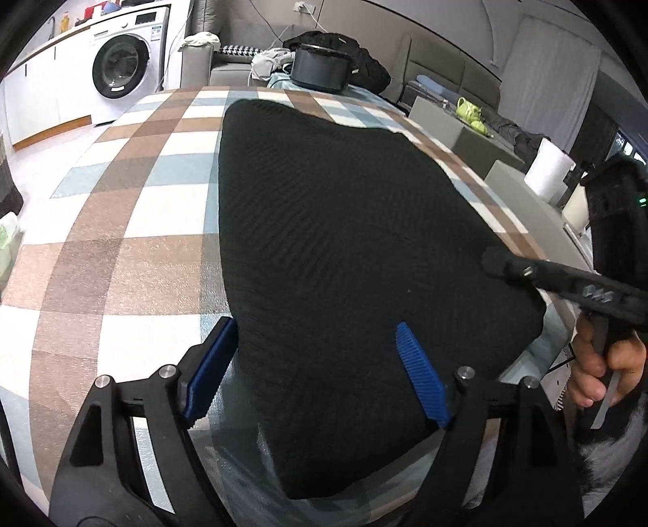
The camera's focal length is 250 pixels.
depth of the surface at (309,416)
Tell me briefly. Seen from the camera, the surface at (309,416) lies at a depth of 111 millimeters.
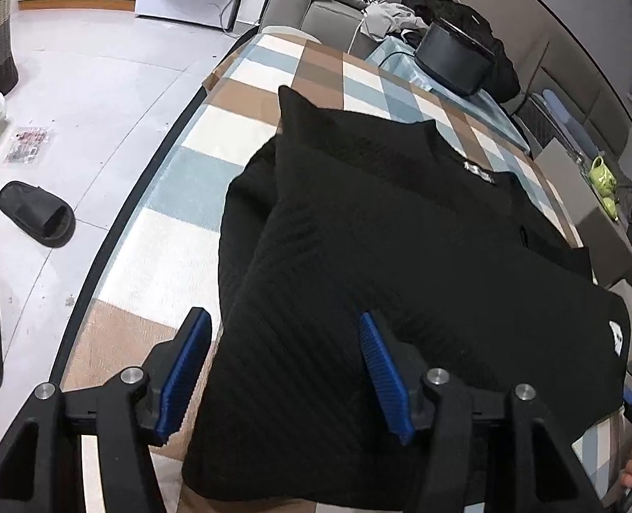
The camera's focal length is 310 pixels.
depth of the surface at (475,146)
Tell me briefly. Seen from the camera, the surface at (475,146) lies at a depth of 482 millimeters.
